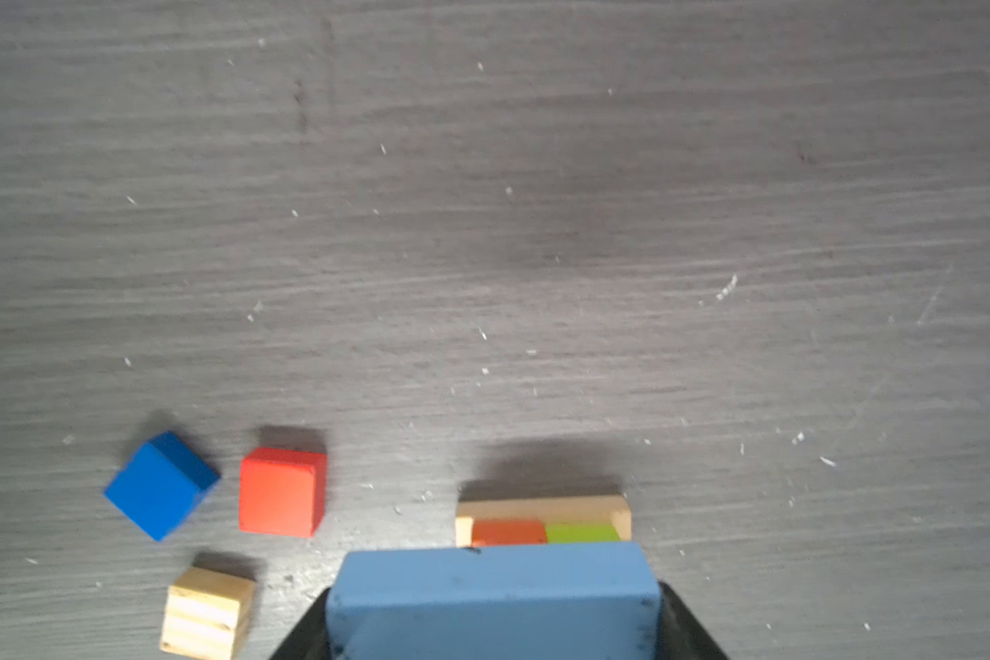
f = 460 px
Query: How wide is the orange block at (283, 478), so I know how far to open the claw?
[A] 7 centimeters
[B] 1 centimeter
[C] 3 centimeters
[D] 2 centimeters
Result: C
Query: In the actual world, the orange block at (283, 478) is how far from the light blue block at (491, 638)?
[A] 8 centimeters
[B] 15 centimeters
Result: B
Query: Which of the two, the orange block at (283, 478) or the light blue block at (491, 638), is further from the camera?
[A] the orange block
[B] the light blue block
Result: A
